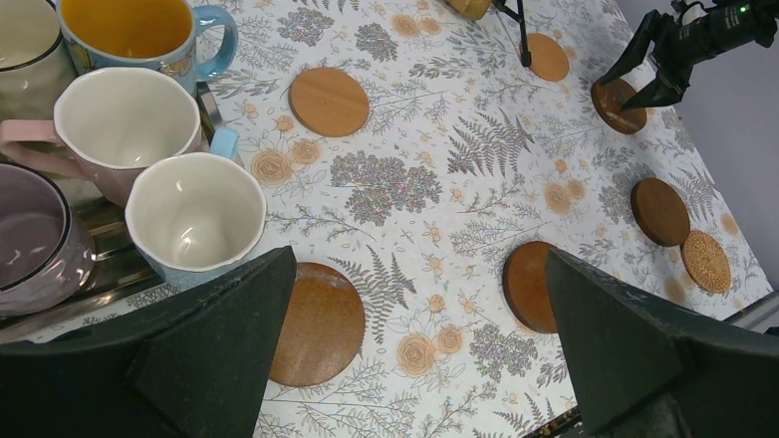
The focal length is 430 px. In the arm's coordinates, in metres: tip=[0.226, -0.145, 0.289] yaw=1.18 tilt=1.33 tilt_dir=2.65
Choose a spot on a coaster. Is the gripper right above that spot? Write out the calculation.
Coaster: at (321, 337)
Where the gripper would land: (298, 344)
Gap right in the picture ≈ 0.019 m
Gap up in the picture ≈ 0.007 m
Picture right, in the arm's axes = (cos(yaw), sin(yaw)) = (cos(1.18), sin(1.18)) = (0.381, 0.925)
Picture up, in the arm's axes = (-sin(yaw), cos(yaw)) = (-0.925, 0.381)
Move = gap right × picture right + gap up × picture up = 0.019 × (0.381, 0.925) + 0.007 × (-0.925, 0.381) = (0.001, 0.020) m
Goal = tip + move = (0.226, -0.145) + (0.001, 0.020) = (0.227, -0.125) m
Distance to move = √(0.001² + 0.020²) = 0.02002 m
Lined up (within 0.02 m)? 0.02002 ≥ 0.02, so no
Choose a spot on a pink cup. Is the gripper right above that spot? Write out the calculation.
Pink cup: at (125, 123)
Where the gripper would land: (298, 344)
Gap right in the picture ≈ -0.161 m
Gap up in the picture ≈ 0.149 m
Picture right, in the arm's axes = (cos(yaw), sin(yaw)) = (cos(1.18), sin(1.18)) = (0.381, 0.925)
Picture up, in the arm's axes = (-sin(yaw), cos(yaw)) = (-0.925, 0.381)
Move = gap right × picture right + gap up × picture up = -0.161 × (0.381, 0.925) + 0.149 × (-0.925, 0.381) = (-0.199, -0.092) m
Goal = tip + move = (0.226, -0.145) + (-0.199, -0.092) = (0.027, -0.237) m
Distance to move = √((-0.199)² + (-0.092)²) = 0.219 m
Lined up (within 0.02 m)? 0.219 ≥ 0.02, so no
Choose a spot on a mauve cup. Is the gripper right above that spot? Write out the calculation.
Mauve cup: at (45, 238)
Where the gripper would land: (298, 344)
Gap right in the picture ≈ -0.206 m
Gap up in the picture ≈ 0.070 m
Picture right, in the arm's axes = (cos(yaw), sin(yaw)) = (cos(1.18), sin(1.18)) = (0.381, 0.925)
Picture up, in the arm's axes = (-sin(yaw), cos(yaw)) = (-0.925, 0.381)
Move = gap right × picture right + gap up × picture up = -0.206 × (0.381, 0.925) + 0.070 × (-0.925, 0.381) = (-0.143, -0.164) m
Goal = tip + move = (0.226, -0.145) + (-0.143, -0.164) = (0.083, -0.309) m
Distance to move = √((-0.143)² + (-0.164)²) = 0.218 m
Lined up (within 0.02 m)? 0.218 ≥ 0.02, so no
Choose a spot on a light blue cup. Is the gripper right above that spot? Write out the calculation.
Light blue cup: at (130, 24)
Where the gripper would land: (298, 344)
Gap right in the picture ≈ -0.178 m
Gap up in the picture ≈ 0.238 m
Picture right, in the arm's axes = (cos(yaw), sin(yaw)) = (cos(1.18), sin(1.18)) = (0.381, 0.925)
Picture up, in the arm's axes = (-sin(yaw), cos(yaw)) = (-0.925, 0.381)
Move = gap right × picture right + gap up × picture up = -0.178 × (0.381, 0.925) + 0.238 × (-0.925, 0.381) = (-0.288, -0.074) m
Goal = tip + move = (0.226, -0.145) + (-0.288, -0.074) = (-0.062, -0.219) m
Distance to move = √((-0.288)² + (-0.074)²) = 0.297 m
Lined up (within 0.02 m)? 0.297 ≥ 0.02, so no
